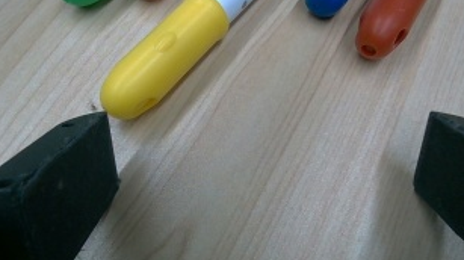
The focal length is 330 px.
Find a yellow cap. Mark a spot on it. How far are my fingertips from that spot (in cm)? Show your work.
Where the fingertips would meet: pixel (271, 142), depth ≈ 11.2 cm
Yellow cap: pixel (163, 56), depth ≈ 9.6 cm
Ahead = object depth - fingertip depth = 9.6 - 11.2 = -1.6 cm
Right of the fingertips ≈ -3.3 cm
Down from the fingertips ≈ -2.5 cm
Distance = √(ahead² + right² + down²) = √((-1.6)² + (-3.3)² + (-2.5)²) = 4.4 cm
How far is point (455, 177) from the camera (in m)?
0.071
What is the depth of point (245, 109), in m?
0.107
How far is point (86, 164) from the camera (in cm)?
7.1
